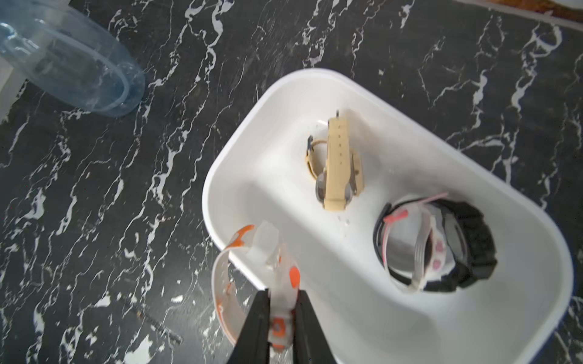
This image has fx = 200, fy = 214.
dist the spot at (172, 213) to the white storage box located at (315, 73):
21 cm
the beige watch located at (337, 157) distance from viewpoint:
17 cm
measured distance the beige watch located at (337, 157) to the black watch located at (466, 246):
11 cm
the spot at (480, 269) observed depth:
15 cm
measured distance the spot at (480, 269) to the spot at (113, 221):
38 cm
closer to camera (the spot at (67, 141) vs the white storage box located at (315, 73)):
the white storage box located at (315, 73)
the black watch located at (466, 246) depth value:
15 cm
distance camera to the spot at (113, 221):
26 cm
